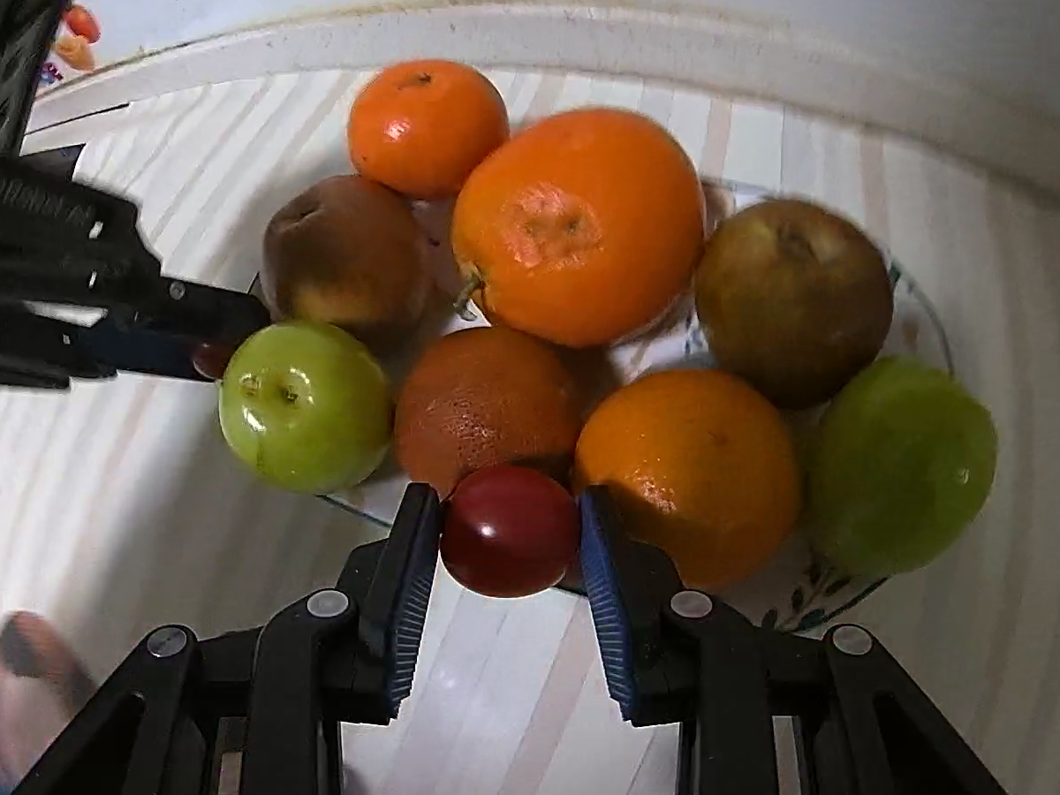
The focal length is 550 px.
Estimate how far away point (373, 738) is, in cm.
15.4
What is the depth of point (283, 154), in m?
0.299
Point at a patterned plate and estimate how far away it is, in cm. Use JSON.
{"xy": [821, 600], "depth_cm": 14.2}
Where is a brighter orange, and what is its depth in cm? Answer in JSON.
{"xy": [688, 467], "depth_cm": 12.4}
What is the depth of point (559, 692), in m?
0.154
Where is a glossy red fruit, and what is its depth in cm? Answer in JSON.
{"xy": [507, 533], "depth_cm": 10.6}
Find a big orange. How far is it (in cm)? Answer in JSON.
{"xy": [578, 224], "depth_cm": 14.4}
